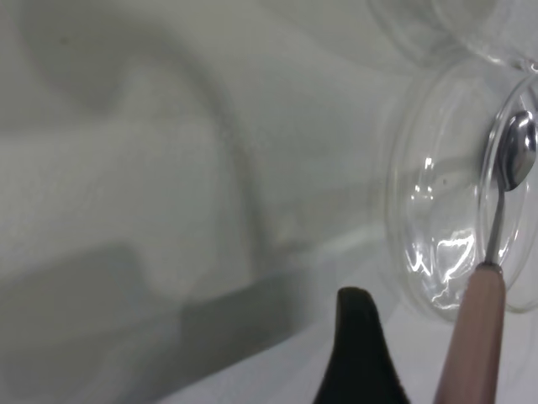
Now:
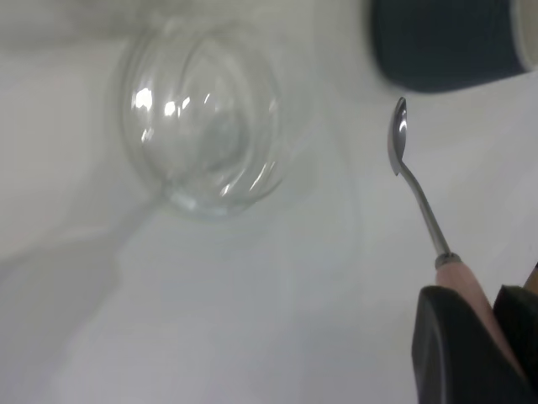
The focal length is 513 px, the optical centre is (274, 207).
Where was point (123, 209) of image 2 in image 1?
[361, 272]
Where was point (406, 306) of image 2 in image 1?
out of view
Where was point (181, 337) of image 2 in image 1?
out of view
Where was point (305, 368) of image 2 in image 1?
out of view
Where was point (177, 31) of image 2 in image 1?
[470, 56]
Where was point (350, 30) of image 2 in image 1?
out of view
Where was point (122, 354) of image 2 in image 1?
out of view
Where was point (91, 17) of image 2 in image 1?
[398, 13]
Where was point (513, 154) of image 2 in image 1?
out of view
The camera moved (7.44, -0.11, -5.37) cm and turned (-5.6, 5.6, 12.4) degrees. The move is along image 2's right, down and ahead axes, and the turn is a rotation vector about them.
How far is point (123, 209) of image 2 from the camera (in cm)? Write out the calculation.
Match in image 1: (361, 272)
Lens distortion: small
Corrected for the turn = (361, 272) rotated by (5.6, -5.6, -12.4) degrees = (316, 207)
Shift in x = 316 - 123 = 193 px
Pixels from centre = 316 - 274 = 42 px
Depth = (focal length × move right - pixels from centre × move ahead) / shift = (513 × 7.44 - 42 × (-5.37)) / 193 = (3816.72 - (-225.54)) / 193 = 4042.26 / 193 = 20.9 cm
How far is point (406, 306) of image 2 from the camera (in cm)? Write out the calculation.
Match in image 1: out of view, so can't triangulate
Depth ≈ 39.9 cm
